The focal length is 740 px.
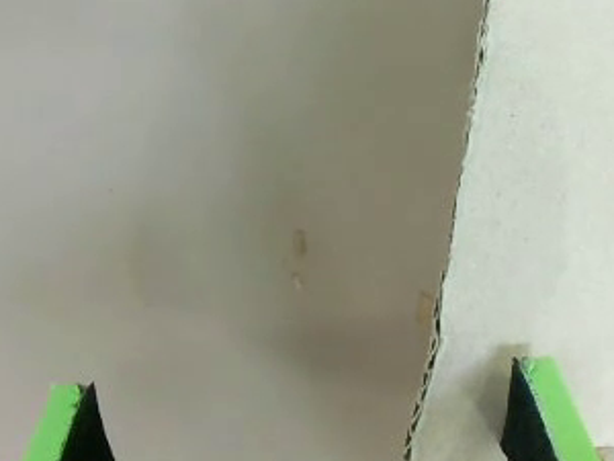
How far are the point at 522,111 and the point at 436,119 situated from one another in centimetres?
14.0

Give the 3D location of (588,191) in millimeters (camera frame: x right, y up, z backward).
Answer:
(62, 8, -155)

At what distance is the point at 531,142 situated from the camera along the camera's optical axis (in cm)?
14.6

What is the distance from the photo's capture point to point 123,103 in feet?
0.85

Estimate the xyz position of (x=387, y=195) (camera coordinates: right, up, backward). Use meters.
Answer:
(0.031, 0.013, -0.283)

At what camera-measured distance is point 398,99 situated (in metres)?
0.28

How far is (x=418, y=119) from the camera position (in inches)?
11.08

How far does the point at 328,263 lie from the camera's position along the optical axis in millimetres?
282

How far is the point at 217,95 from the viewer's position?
0.27m

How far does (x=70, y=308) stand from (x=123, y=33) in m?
0.10

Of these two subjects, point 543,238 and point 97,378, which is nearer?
point 543,238

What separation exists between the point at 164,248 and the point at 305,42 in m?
0.09

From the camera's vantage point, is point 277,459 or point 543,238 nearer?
point 543,238

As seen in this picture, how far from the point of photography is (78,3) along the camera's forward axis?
0.25 meters

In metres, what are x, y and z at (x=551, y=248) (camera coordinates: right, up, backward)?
(0.052, -0.004, -0.153)

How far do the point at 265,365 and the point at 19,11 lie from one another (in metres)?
0.16

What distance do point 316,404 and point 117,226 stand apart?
0.10 metres

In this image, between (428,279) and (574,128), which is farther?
(428,279)

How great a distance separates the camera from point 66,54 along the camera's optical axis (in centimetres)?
25.4

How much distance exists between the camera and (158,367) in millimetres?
275

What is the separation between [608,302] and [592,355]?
1.3 cm
